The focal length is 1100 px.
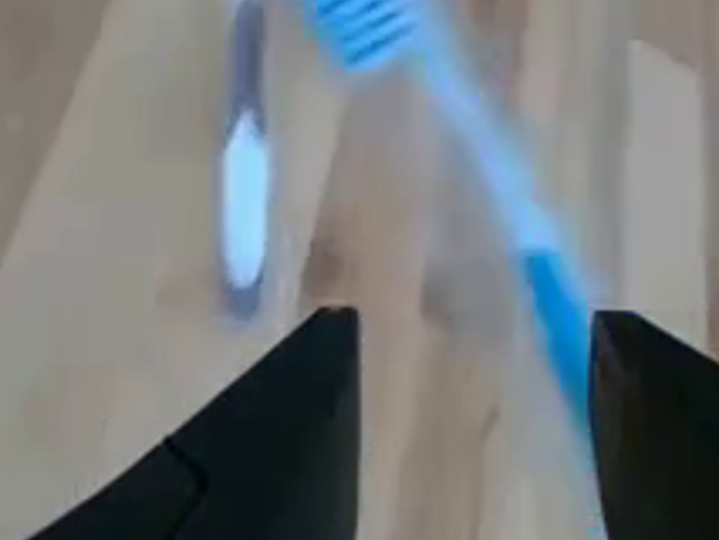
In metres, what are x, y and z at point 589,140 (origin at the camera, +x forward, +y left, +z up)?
(0.454, -0.096, 0.054)

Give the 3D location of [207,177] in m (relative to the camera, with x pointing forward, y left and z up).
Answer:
(0.350, 0.048, 0.030)

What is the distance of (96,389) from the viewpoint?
1.003 feet

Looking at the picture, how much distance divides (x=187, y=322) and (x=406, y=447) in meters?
0.080

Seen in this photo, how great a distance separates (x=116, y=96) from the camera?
1.130ft

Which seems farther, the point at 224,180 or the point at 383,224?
the point at 383,224

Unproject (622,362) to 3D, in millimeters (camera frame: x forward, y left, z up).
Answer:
(93, -22, -8)

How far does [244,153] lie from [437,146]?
8.4 cm

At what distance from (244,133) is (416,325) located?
0.086 m

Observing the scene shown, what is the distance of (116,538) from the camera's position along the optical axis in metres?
0.065

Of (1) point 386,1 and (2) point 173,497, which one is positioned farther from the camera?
(1) point 386,1

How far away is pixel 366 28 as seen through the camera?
0.531 ft

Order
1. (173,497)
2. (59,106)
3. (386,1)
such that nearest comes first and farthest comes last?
(173,497) < (386,1) < (59,106)

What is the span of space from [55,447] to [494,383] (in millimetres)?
151

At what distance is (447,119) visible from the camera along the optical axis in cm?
41.6

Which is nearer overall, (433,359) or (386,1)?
(386,1)

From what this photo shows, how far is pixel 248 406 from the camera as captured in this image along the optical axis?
0.084 metres

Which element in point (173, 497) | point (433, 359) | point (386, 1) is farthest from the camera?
point (433, 359)

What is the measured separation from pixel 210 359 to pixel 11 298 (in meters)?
0.060

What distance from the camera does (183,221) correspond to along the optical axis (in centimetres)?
34.0

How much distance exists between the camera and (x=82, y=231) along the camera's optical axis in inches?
12.67

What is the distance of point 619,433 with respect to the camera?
95mm

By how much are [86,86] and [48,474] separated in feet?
0.396
